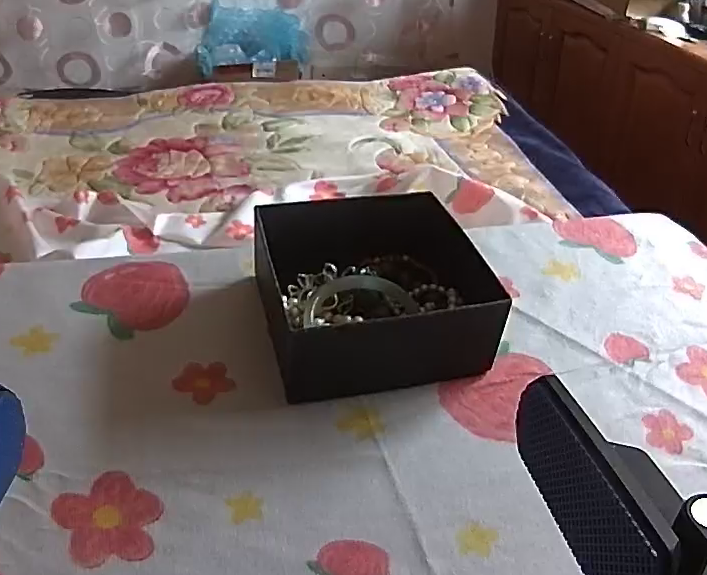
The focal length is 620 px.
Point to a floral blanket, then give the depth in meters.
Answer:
(194,144), 1.233 meters

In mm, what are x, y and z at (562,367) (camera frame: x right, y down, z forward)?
(134, 53, 376)

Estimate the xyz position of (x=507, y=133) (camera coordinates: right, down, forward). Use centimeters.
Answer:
(36.1, -34.5, 136.0)

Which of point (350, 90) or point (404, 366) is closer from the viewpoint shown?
point (404, 366)

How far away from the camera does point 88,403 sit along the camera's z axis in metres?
0.321

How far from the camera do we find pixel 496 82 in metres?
2.326

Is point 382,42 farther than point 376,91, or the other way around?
point 382,42

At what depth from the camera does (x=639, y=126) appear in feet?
5.308

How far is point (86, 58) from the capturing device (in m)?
1.884

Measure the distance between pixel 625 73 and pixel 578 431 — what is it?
6.042 feet

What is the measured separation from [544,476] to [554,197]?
111.6cm

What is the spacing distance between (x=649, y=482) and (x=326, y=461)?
0.802ft

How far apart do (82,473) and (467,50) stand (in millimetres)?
2306

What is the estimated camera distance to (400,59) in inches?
86.30

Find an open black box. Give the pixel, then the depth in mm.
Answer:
[394, 359], 336 mm

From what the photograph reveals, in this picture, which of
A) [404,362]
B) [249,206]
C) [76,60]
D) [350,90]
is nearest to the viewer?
[404,362]

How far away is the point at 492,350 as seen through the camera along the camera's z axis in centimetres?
35.7

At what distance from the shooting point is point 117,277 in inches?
16.29

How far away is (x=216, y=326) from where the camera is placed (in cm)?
38.6
